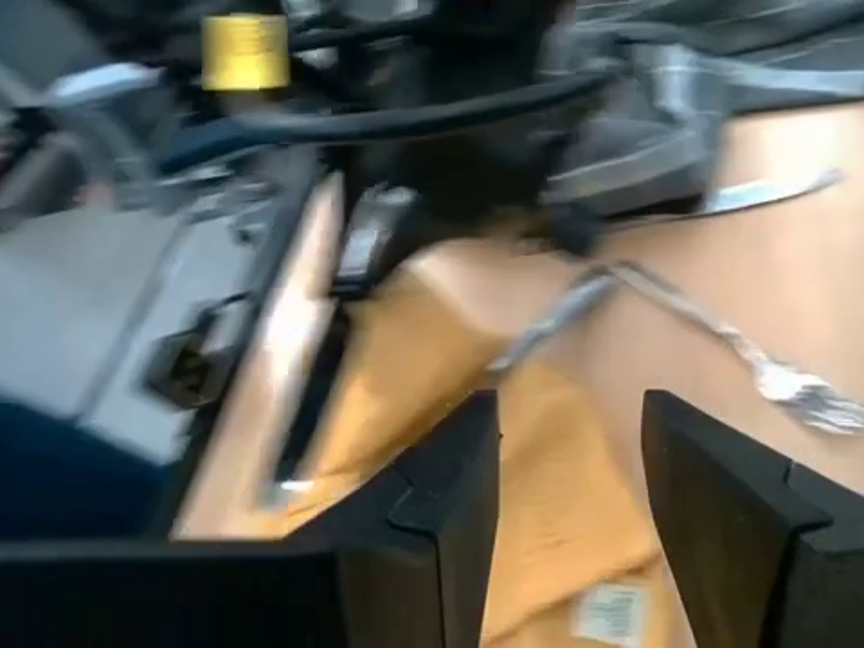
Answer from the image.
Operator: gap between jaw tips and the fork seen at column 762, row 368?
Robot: Around 24.0 centimeters, I'd say.
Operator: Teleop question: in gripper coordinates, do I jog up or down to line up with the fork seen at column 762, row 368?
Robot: It's down in the gripper's frame.
